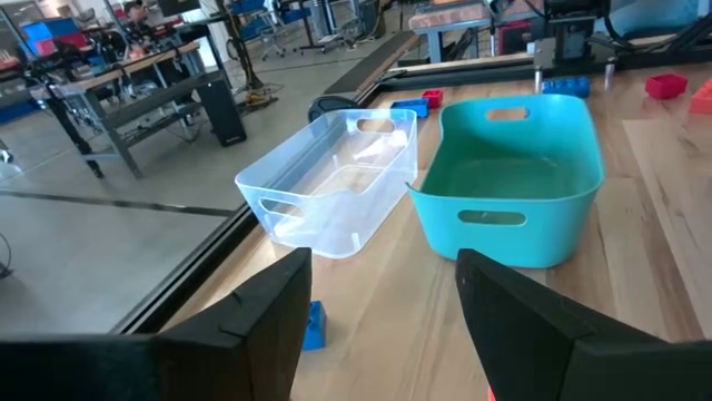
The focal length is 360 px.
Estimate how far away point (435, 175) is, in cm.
37.8
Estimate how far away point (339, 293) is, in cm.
31.6
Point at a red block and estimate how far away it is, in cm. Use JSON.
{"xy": [665, 85], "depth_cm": 46.7}
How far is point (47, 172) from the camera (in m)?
3.67
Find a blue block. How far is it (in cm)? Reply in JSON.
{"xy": [315, 338], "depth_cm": 27.0}
